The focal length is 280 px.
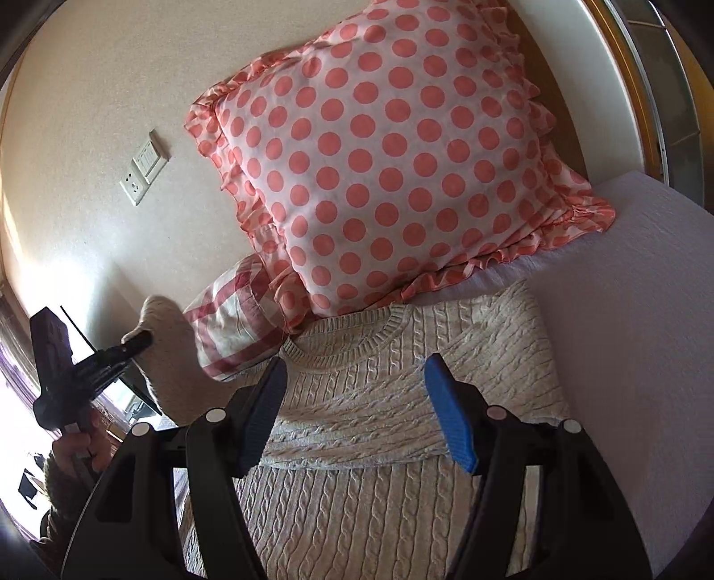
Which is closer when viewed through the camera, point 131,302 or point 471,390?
point 471,390

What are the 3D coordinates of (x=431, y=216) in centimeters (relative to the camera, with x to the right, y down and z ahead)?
(8.7, -8.8, 30.5)

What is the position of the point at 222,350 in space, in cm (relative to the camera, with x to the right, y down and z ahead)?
(-23.6, 10.4, 43.3)

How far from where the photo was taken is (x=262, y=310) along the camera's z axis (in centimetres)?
39.9

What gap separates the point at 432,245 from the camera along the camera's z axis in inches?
12.61

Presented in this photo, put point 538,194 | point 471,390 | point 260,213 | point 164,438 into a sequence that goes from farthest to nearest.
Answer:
point 260,213, point 538,194, point 471,390, point 164,438

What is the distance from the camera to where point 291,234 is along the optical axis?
35.1 cm

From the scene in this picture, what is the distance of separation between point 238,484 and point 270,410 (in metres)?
0.276

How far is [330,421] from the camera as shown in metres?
0.269

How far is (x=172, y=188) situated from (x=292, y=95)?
0.344 metres

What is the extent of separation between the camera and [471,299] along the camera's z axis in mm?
304

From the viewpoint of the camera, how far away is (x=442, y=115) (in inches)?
9.85

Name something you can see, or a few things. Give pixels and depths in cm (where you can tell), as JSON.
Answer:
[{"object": "pink polka-dot pillow", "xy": [393, 165], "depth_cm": 28.7}, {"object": "cream cable-knit sweater", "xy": [402, 402]}, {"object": "red-checked pillow", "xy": [232, 330], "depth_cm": 41.4}, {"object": "lilac bedspread", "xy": [634, 339]}, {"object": "sleeve", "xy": [170, 357]}]

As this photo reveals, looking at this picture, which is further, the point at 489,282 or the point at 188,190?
the point at 188,190

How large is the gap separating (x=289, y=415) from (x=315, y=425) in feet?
0.170

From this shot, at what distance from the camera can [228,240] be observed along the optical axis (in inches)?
19.55

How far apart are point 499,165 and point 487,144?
30 mm

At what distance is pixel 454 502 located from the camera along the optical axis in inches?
5.61
